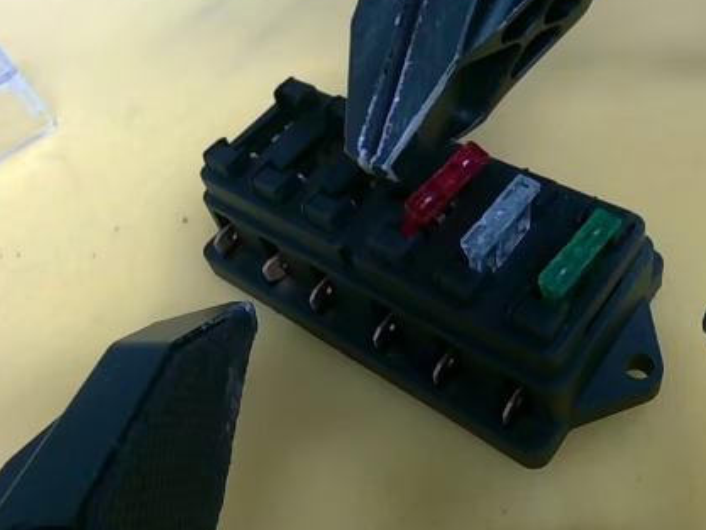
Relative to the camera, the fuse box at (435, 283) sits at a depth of 0.119 m.
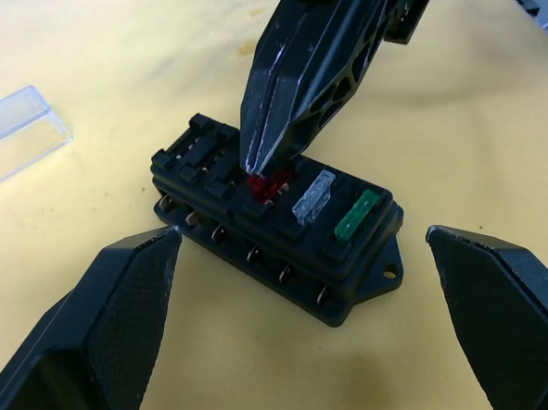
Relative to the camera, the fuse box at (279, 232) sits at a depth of 0.120 m.
